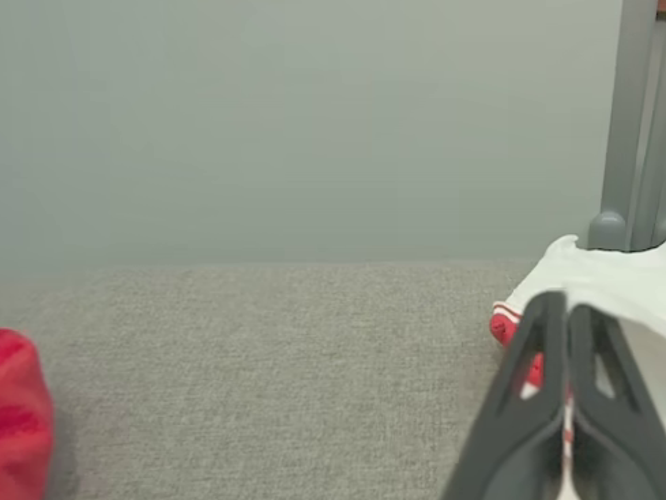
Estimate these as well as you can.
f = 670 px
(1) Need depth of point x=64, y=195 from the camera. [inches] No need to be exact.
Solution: ~28 inches
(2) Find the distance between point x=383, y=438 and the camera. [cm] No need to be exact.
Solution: ~25 centimetres
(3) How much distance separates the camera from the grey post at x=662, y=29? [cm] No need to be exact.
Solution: ~55 centimetres
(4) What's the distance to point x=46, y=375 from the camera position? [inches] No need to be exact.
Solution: ~12 inches
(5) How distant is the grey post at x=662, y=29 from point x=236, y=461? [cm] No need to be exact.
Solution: ~51 centimetres
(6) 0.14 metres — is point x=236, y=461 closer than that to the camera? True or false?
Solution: False
